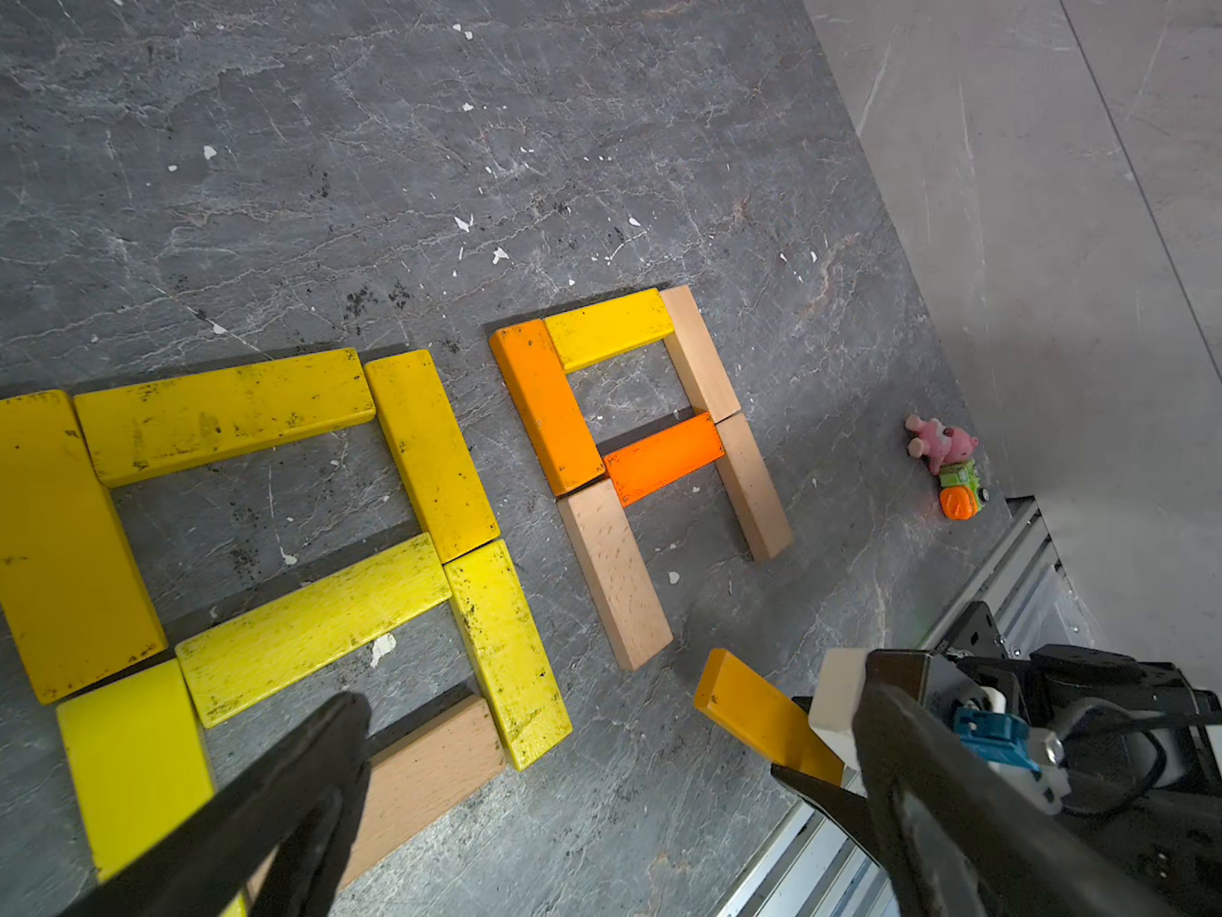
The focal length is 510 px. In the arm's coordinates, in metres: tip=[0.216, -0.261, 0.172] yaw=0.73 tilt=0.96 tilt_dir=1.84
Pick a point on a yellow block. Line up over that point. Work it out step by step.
Yellow block: pixel (156, 428)
Going straight down, the gripper lands at: (420, 679)
Gap right in the picture ~ -0.106 m
Gap up in the picture ~ 0.081 m
Picture right, in the arm's axes = (cos(yaw), sin(yaw)) = (cos(0.73), sin(0.73)) = (0.745, 0.667)
Picture up, in the arm's axes = (-sin(yaw), cos(yaw)) = (-0.667, 0.745)
Move = gap right * picture right + gap up * picture up = -0.106 * (0.745, 0.667) + 0.081 * (-0.667, 0.745) = (-0.133, -0.010) m
Goal = tip + move = (0.216, -0.261) + (-0.133, -0.010) = (0.083, -0.271) m
Distance to move = sqrt((-0.133)**2 + (-0.010)**2) = 0.133 m
Already lined up (within 0.02 m)? 0.133 >= 0.02, so no
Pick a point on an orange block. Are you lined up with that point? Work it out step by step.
Orange block: pixel (645, 466)
Going straight down, the gripper lands at: (420, 679)
Gap right in the picture ~ 0.108 m
Gap up in the picture ~ 0.103 m
Picture right, in the arm's axes = (cos(yaw), sin(yaw)) = (cos(0.73), sin(0.73)) = (0.745, 0.667)
Picture up, in the arm's axes = (-sin(yaw), cos(yaw)) = (-0.667, 0.745)
Move = gap right * picture right + gap up * picture up = 0.108 * (0.745, 0.667) + 0.103 * (-0.667, 0.745) = (0.012, 0.149) m
Goal = tip + move = (0.216, -0.261) + (0.012, 0.149) = (0.228, -0.112) m
Distance to move = sqrt(0.012**2 + 0.149**2) = 0.149 m
Lined up (within 0.02 m)? 0.149 >= 0.02, so no
